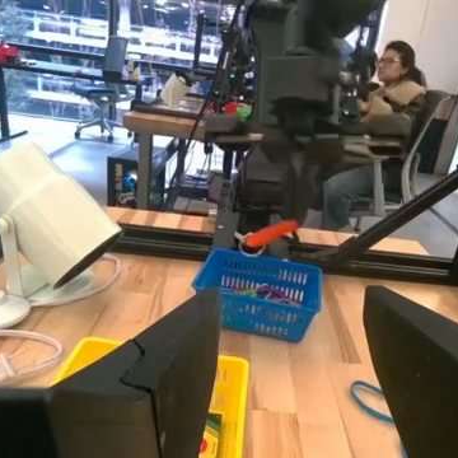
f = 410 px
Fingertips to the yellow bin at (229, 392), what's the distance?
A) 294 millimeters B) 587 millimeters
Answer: A) 294 millimeters
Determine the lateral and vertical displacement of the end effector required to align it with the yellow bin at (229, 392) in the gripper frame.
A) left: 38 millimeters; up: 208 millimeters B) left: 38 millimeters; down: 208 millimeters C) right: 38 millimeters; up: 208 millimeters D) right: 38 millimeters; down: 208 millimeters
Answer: B) left: 38 millimeters; down: 208 millimeters
